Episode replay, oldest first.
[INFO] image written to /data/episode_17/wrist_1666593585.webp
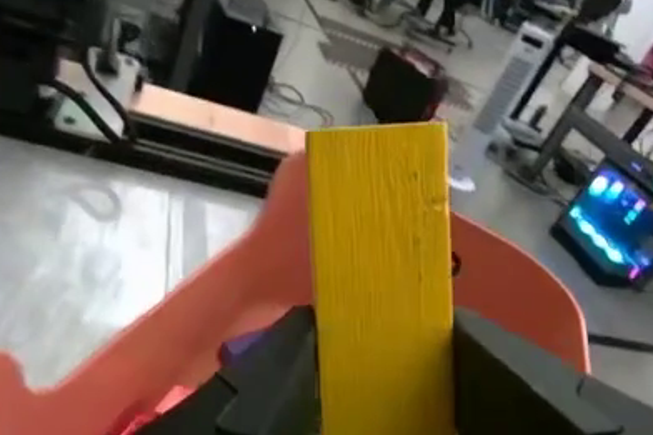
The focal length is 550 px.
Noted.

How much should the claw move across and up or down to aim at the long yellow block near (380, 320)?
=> 0.000 m to the right; 0.009 m up
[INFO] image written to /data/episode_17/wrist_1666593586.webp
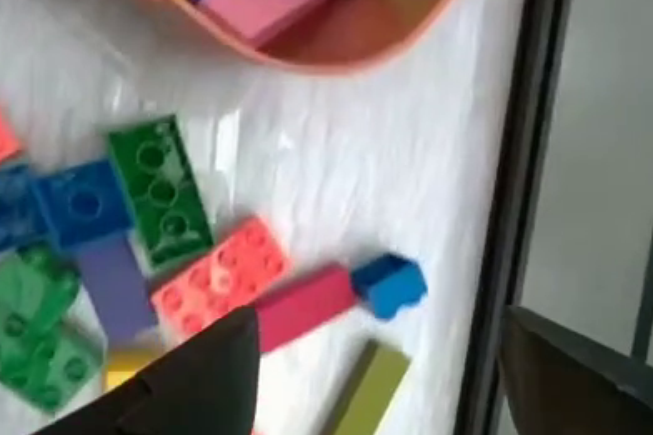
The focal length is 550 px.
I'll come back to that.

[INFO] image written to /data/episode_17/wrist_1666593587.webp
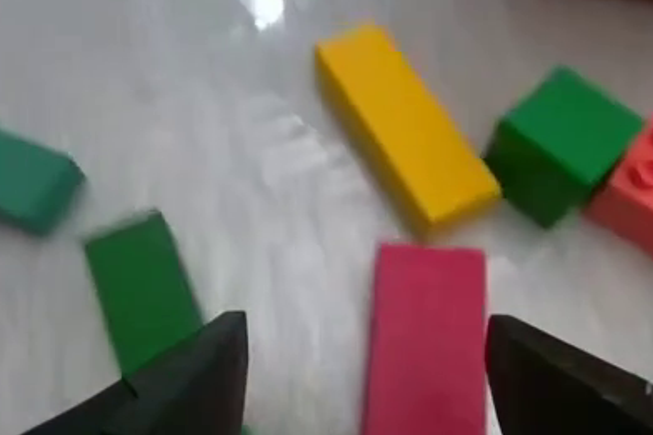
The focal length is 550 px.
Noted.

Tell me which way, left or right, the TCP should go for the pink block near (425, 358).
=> right
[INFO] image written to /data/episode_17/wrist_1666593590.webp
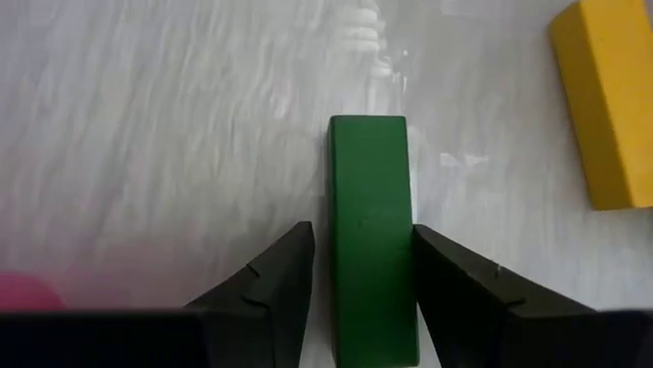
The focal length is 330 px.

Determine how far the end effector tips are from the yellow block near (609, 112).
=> ~0.095 m
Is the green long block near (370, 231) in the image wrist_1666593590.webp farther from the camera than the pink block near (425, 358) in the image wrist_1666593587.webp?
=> no
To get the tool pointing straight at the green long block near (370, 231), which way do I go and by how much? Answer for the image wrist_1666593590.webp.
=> 0.003 m to the right; 0.008 m up
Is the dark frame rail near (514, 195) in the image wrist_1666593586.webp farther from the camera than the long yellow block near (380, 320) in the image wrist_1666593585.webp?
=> yes
